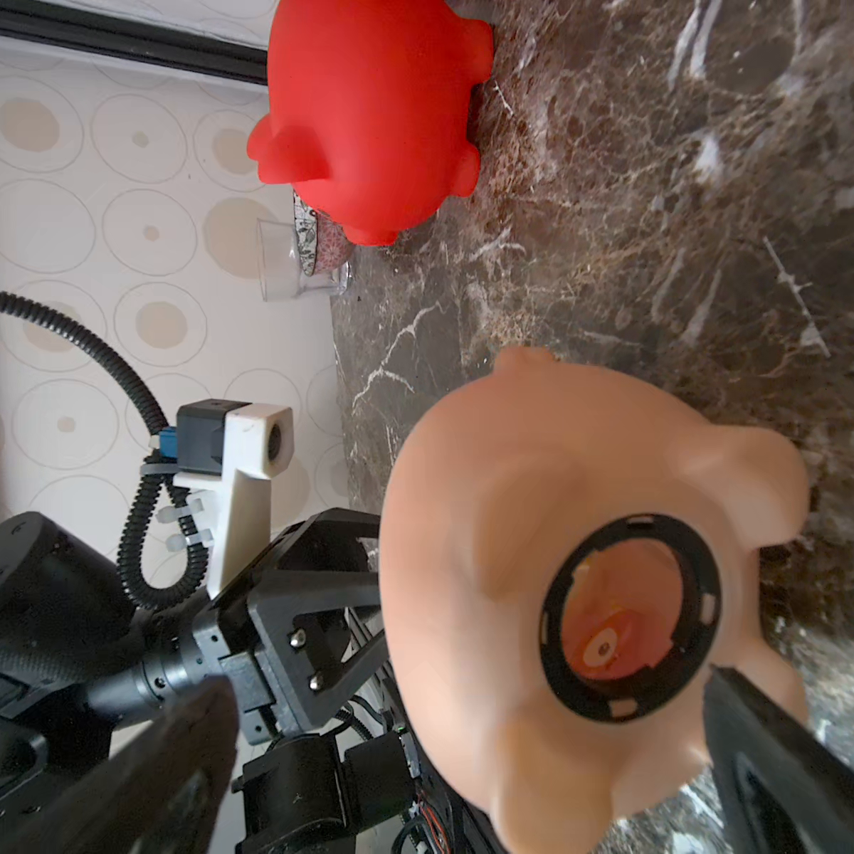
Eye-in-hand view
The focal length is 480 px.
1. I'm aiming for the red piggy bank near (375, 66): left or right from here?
Left
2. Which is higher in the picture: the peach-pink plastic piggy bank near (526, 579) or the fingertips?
The peach-pink plastic piggy bank near (526, 579)
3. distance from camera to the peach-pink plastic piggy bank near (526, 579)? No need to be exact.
Approx. 91 mm
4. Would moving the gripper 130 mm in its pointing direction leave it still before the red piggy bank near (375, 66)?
Yes
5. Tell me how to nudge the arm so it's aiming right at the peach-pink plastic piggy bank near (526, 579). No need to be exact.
Right: 10 mm and up: 22 mm
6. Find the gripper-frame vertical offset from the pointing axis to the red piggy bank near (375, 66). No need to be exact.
Up: 126 mm
